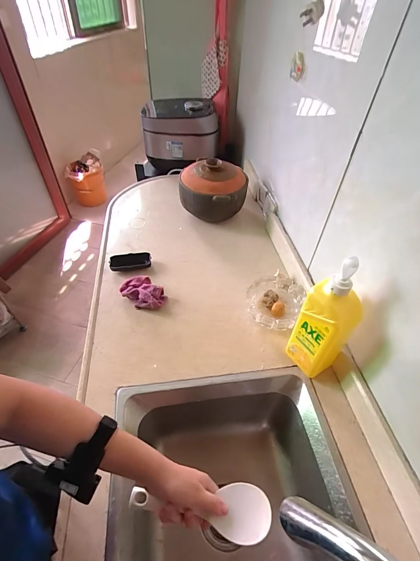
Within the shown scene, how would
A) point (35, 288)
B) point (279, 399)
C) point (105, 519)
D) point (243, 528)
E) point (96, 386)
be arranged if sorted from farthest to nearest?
1. point (35, 288)
2. point (279, 399)
3. point (96, 386)
4. point (105, 519)
5. point (243, 528)

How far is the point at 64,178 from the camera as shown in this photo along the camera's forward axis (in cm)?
213.7

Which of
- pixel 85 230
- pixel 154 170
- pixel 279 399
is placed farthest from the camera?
pixel 85 230

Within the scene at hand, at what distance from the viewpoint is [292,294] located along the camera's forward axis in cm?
75.2

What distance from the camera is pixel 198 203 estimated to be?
3.024 ft

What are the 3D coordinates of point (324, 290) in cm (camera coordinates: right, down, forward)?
(19.4, 1.6, 50.1)

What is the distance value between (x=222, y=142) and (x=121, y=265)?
703 millimetres

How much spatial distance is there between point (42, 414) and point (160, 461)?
164 mm

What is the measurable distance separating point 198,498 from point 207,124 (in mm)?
1141

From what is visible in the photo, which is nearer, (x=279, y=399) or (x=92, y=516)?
(x=92, y=516)

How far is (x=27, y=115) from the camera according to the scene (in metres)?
1.648

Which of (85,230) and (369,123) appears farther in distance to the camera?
(85,230)

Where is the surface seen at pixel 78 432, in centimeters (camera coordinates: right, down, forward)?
(-16.6, 19.1, 37.2)

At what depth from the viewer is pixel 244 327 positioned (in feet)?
2.329

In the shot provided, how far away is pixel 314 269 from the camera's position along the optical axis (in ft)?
2.401

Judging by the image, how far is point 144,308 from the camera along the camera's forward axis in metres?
0.722

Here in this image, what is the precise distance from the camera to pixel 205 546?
0.590 meters

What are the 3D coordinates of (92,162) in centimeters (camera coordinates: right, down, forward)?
(-86.6, -86.6, 218.0)

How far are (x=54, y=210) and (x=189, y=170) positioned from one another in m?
1.608

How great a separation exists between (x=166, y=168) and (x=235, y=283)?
0.714m

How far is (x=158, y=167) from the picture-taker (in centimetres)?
125.7

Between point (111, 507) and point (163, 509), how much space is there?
0.126m
